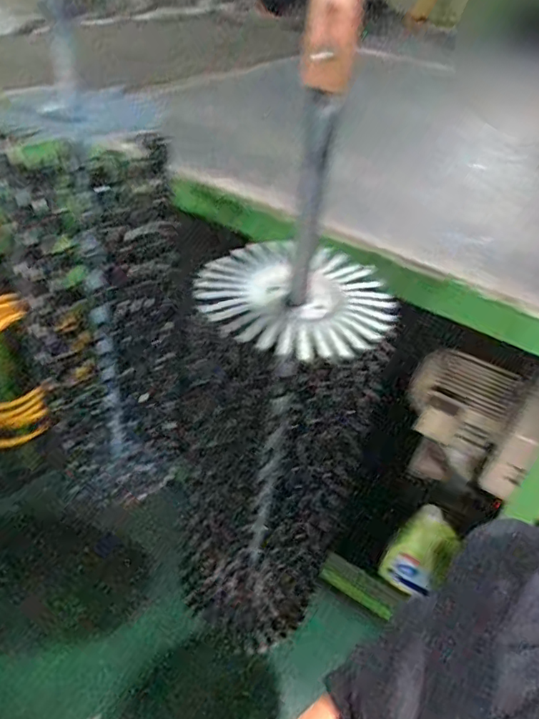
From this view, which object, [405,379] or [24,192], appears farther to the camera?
[405,379]

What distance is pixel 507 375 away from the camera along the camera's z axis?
134.5 centimetres

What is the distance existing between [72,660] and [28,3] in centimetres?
179.6

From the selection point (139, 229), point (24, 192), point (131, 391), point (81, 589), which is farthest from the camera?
point (81, 589)

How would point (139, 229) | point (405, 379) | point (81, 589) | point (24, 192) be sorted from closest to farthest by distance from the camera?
point (24, 192) < point (139, 229) < point (405, 379) < point (81, 589)

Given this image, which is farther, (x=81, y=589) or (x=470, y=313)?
(x=81, y=589)

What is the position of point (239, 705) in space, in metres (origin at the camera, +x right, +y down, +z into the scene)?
(-0.073, 0.852, 1.374)

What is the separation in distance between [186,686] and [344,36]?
4.903ft

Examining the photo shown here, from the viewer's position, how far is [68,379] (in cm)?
87.1

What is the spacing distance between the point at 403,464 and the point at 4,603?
1.096 metres

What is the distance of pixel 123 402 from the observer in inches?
35.91

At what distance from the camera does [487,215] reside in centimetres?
109.3

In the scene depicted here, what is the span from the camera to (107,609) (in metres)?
1.468

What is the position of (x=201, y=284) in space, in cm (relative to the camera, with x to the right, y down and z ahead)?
(-7.3, -8.2, 60.3)

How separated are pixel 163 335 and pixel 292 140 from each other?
472 mm

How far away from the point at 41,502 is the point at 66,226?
1.043 meters

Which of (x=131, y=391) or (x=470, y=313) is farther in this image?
(x=131, y=391)

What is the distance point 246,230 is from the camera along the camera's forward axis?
998 millimetres

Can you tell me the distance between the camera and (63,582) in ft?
4.866

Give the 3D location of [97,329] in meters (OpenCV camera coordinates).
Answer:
(-0.250, -0.043, 0.810)

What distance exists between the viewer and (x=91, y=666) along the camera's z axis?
57.21 inches

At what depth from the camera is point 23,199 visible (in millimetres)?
656

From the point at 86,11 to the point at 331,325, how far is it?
7.127 ft
